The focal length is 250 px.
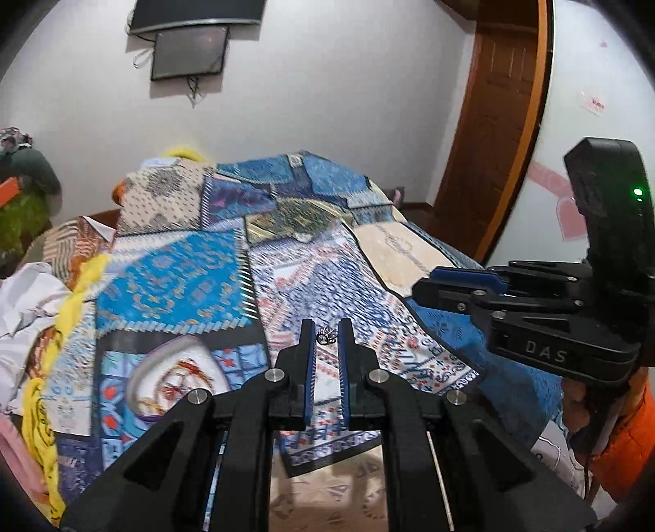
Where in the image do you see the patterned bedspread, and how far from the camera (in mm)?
(360, 295), 277 mm

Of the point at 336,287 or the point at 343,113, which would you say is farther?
the point at 343,113

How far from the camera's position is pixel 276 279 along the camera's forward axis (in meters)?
0.335

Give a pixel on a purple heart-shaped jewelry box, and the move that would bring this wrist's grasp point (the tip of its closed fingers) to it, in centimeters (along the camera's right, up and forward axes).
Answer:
(174, 382), offset (-13.4, -6.9, 4.1)

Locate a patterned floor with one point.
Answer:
(348, 491)

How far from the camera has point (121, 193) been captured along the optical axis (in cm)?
47.5

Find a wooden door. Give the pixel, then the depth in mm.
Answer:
(491, 122), 1418 mm

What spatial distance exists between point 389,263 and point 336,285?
0.424 ft

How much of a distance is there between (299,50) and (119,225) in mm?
1332

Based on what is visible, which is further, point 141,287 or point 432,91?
point 432,91

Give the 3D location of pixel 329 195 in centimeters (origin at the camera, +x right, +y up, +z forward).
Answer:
(0.4, 19.1, 68.8)

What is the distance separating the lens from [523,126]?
1.138m

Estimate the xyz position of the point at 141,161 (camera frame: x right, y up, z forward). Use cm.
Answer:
(-105.9, 58.2, 104.3)

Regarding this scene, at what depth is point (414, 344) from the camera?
22.6 centimetres

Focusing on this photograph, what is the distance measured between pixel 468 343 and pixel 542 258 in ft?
3.546

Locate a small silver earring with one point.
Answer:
(326, 337)

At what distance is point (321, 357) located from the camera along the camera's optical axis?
20.5 cm

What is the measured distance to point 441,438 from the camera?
2.26 inches

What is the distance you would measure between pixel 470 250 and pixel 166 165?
2.043 m

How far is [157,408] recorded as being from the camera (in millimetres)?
146

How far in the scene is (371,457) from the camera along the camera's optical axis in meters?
0.126

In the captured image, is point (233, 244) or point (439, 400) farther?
point (233, 244)
